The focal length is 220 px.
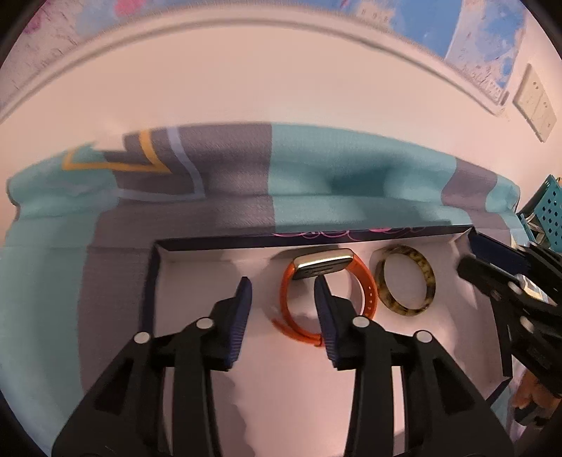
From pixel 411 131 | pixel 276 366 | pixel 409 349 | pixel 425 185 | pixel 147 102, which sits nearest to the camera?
pixel 409 349

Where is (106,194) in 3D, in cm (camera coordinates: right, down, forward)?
(-19.3, -3.6, 17.6)

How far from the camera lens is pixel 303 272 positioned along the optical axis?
0.451ft

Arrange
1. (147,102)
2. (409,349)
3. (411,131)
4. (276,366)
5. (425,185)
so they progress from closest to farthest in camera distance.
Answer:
(409,349) < (276,366) < (147,102) < (411,131) < (425,185)

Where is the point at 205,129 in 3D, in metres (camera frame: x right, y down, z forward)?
(-0.068, -0.086, 0.167)

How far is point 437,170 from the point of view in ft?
0.72

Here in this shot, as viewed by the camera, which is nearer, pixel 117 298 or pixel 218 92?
pixel 117 298

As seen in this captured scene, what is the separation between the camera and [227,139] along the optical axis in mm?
172

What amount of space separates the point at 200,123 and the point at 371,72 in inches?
6.29

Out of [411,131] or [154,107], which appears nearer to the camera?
[154,107]

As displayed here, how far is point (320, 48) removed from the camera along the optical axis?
12.5 centimetres

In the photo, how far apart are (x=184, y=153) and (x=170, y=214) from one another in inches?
2.24

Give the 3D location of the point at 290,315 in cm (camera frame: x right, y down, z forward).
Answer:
(0.5, 5.3, 12.2)

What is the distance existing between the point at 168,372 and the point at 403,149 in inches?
11.38

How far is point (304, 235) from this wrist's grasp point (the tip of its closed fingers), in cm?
3.3

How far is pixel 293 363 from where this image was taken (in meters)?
0.12

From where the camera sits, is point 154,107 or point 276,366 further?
point 154,107

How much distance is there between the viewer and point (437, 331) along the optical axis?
13.3cm

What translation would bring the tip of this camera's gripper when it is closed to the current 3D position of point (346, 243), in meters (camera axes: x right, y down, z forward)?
(0.045, -0.024, 0.017)

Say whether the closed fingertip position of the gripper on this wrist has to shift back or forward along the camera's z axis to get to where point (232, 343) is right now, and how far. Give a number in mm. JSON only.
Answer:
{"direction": "back", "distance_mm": 56}

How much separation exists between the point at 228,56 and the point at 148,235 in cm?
15.5

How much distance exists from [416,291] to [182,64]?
0.878 feet

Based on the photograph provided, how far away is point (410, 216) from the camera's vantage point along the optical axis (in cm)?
18.4

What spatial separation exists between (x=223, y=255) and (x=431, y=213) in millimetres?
210

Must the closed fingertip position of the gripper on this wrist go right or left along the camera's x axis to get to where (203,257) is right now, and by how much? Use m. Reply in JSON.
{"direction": "left", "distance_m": 0.053}

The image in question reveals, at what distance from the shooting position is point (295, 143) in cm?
18.3

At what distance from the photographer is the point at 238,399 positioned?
99 mm
